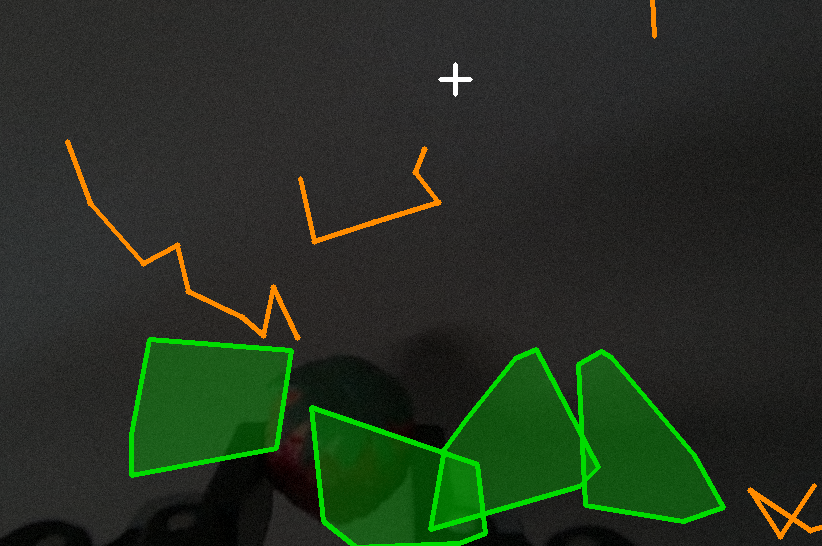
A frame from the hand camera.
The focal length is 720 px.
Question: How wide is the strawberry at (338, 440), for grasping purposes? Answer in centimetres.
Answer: Approx. 3.0 cm.

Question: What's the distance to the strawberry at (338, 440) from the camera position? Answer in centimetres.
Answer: Approx. 13.6 cm.

